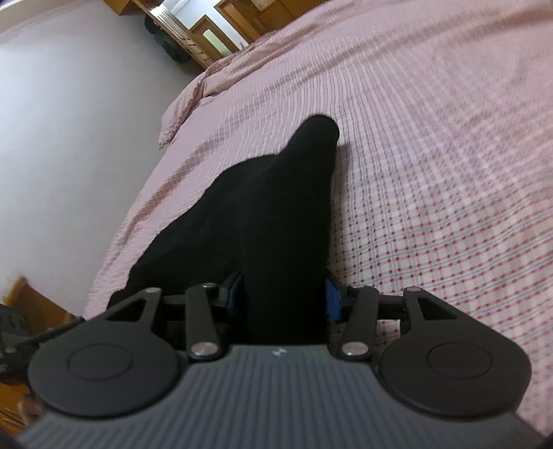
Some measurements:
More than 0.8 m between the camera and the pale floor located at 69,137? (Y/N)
Y.
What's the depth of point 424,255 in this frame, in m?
0.132 m.
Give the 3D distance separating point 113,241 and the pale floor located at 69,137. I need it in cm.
149.1 cm.
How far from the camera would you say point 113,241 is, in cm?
69.3 cm.
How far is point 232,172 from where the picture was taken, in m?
0.261 m.
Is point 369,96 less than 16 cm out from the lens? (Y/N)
N.
